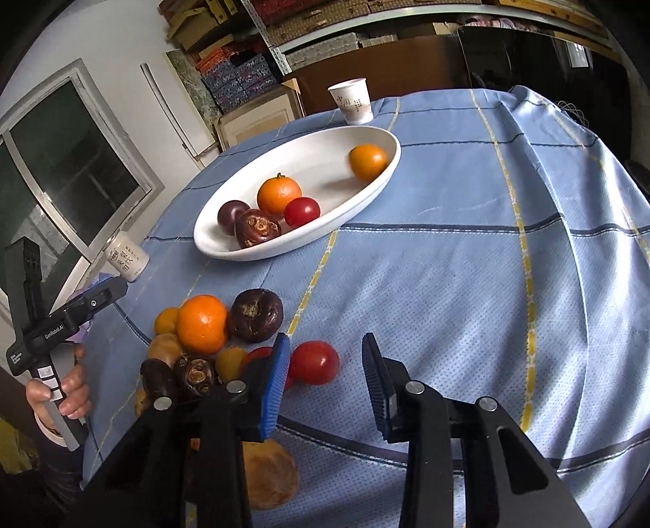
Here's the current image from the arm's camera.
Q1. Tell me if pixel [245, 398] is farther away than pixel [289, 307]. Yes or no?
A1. no

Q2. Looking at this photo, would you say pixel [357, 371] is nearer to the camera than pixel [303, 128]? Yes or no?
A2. yes

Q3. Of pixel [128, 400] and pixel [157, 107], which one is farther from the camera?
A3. It's pixel [157, 107].

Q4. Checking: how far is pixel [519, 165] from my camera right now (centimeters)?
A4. About 18.4cm from the camera.

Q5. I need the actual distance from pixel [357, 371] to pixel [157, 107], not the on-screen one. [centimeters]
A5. Close to 172.9cm.

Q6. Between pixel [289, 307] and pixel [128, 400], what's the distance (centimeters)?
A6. Approximately 22.2cm.

